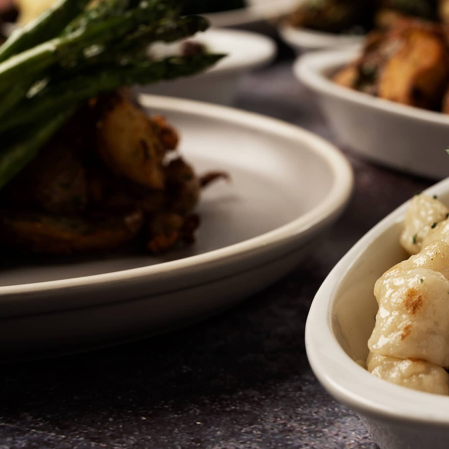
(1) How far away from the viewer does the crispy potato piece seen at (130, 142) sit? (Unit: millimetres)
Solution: around 422 millimetres
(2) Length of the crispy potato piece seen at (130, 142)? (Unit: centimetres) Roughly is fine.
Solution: around 4 centimetres
